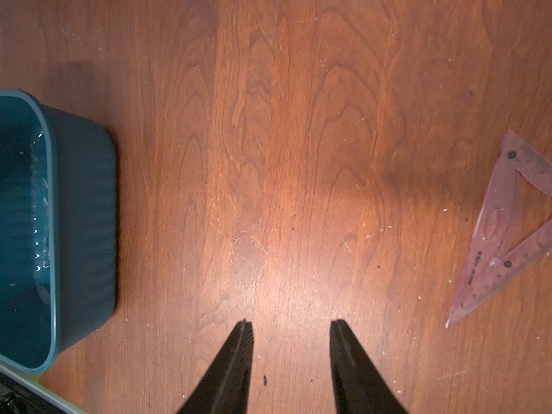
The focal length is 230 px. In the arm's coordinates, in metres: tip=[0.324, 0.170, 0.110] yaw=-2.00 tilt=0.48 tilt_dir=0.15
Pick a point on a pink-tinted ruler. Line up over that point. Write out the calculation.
Pink-tinted ruler: at (489, 270)
Where the gripper would land: (330, 262)
Gap right in the image ≈ 0.108 m
Gap up in the image ≈ 0.006 m (measured in the arm's xy plane; from this camera angle, the point appears below the landing spot)
Image right, in the arm's axes = (cos(yaw), sin(yaw)) = (cos(-2.00), sin(-2.00)) = (-0.416, -0.909)
Image up, in the arm's axes = (-sin(yaw), cos(yaw)) = (0.909, -0.416)
Move = gap right × image right + gap up × image up = 0.108 × (-0.416, -0.909) + 0.006 × (0.909, -0.416) = (-0.039, -0.101) m
Goal = tip + move = (0.324, 0.170) + (-0.039, -0.101) = (0.285, 0.069) m
Distance to move = √((-0.039)² + (-0.101)²) = 0.108 m
Lined up before moving (within 0.02 m)? 0.108 ≥ 0.02, so no
